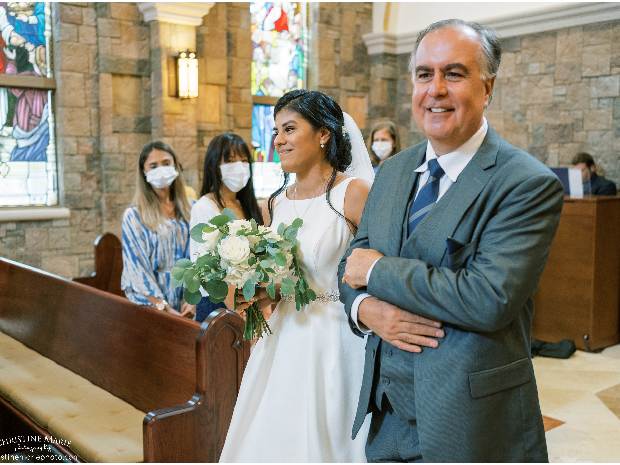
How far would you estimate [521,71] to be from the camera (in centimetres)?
627

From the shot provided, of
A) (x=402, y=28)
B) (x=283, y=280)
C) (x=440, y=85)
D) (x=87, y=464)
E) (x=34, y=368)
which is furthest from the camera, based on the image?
(x=402, y=28)

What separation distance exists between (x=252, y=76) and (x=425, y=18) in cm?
235

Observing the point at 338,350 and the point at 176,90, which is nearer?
the point at 338,350

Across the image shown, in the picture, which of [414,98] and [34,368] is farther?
[34,368]

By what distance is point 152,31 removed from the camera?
18.4 ft

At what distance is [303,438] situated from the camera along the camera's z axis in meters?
1.73

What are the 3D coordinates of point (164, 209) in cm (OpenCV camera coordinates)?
(-88, -14, 347)

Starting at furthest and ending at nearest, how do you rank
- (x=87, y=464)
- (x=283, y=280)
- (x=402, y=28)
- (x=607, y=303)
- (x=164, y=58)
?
(x=402, y=28), (x=164, y=58), (x=607, y=303), (x=87, y=464), (x=283, y=280)

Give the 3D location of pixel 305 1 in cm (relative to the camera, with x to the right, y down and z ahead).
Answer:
(-5, -287, 711)

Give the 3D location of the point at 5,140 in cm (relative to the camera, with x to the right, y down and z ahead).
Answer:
(-276, -84, 523)

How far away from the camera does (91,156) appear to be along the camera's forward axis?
558 cm

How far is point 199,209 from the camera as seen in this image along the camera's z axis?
118 inches

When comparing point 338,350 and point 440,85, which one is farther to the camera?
point 338,350

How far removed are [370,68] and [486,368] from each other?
22.9ft

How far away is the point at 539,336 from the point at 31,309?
3.98 m

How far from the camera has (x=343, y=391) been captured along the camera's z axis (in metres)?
1.76

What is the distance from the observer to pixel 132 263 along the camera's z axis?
328 centimetres

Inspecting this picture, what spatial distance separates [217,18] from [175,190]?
10.8 feet

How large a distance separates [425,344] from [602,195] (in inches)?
177

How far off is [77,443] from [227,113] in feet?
15.2

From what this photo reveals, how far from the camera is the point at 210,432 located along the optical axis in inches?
83.7

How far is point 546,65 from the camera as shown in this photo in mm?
6024
